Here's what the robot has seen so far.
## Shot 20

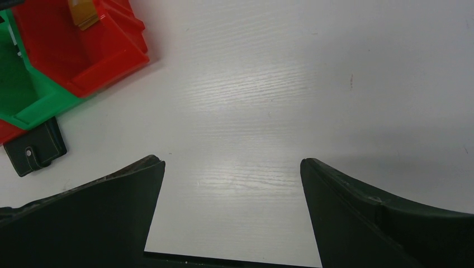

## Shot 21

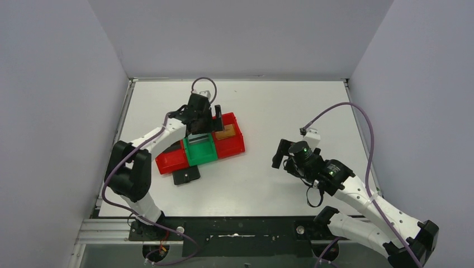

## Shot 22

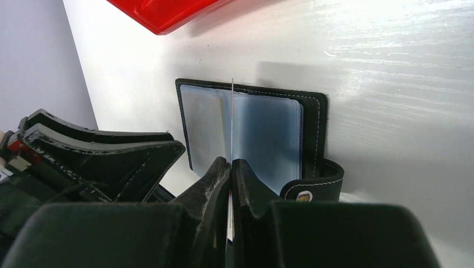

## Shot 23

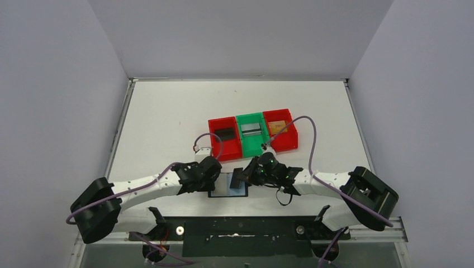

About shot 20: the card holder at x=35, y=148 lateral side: left
